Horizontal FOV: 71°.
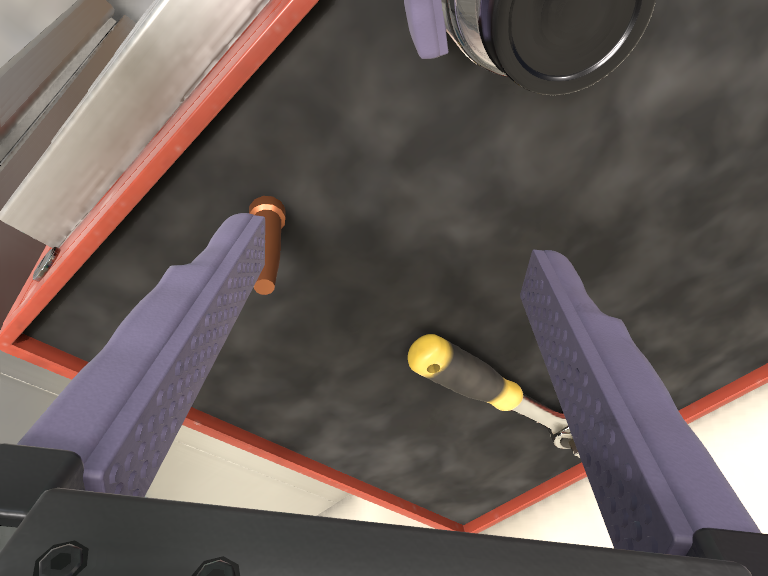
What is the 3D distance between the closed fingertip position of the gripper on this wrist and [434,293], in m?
0.176

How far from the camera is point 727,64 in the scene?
268 mm

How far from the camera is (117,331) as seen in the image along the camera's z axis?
0.341 ft

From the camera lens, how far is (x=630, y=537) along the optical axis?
0.089 metres

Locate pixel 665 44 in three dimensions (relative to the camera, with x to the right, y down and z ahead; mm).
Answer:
(134, -116, 257)

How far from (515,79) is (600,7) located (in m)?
0.030

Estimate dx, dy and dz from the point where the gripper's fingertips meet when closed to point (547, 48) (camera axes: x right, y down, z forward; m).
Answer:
(0.045, -0.062, -0.006)

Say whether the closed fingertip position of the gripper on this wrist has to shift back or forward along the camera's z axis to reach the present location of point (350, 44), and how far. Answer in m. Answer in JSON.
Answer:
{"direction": "forward", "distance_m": 0.069}

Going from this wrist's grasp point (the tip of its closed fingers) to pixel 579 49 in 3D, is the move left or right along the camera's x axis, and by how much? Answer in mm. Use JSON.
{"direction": "right", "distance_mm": 55}

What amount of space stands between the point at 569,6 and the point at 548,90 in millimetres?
24

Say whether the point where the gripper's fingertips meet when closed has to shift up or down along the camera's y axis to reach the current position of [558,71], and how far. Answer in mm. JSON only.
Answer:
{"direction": "up", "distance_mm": 57}

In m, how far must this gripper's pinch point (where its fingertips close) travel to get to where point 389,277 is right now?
0.160

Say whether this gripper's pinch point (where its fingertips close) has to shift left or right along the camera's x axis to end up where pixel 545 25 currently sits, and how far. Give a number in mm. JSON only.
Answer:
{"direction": "right", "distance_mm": 43}

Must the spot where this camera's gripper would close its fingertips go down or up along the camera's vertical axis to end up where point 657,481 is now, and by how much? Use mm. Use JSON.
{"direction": "down", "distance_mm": 41}

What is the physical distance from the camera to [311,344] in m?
0.356

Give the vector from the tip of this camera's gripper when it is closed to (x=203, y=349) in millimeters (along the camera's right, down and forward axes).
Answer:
(-42, 23, -53)

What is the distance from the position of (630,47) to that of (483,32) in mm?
45

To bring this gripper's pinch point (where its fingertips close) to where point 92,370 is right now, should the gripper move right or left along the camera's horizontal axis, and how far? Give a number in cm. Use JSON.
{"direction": "left", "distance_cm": 5.4}

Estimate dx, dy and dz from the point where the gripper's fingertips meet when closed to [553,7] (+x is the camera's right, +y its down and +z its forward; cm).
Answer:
(4.4, -7.0, -1.4)

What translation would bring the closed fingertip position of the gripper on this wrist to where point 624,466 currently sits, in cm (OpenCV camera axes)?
(3.7, 4.0, -7.5)
